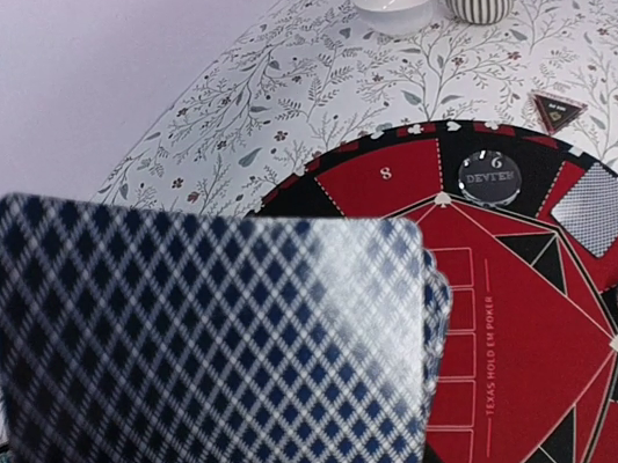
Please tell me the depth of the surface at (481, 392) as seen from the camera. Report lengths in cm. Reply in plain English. The surface at (481, 392) appears at a camera distance of 25.9 centimeters.
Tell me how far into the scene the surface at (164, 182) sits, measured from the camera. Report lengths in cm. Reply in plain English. In this image, the depth of the surface at (164, 182) is roughly 48.2 centimeters.
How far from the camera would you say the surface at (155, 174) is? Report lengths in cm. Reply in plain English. Along the camera's viewing axis, the surface at (155, 174) is 49.8 centimeters out.
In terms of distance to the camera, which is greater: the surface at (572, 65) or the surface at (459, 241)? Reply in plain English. Between the surface at (572, 65) and the surface at (459, 241), the one lying at greater depth is the surface at (572, 65).
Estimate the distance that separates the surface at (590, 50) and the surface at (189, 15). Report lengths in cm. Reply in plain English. distance from the surface at (590, 50) to the surface at (189, 15) is roughly 58.2 centimeters
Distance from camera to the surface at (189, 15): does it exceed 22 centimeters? Yes.
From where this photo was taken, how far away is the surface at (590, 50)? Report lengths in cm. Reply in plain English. The surface at (590, 50) has a depth from the camera of 38.7 centimeters.
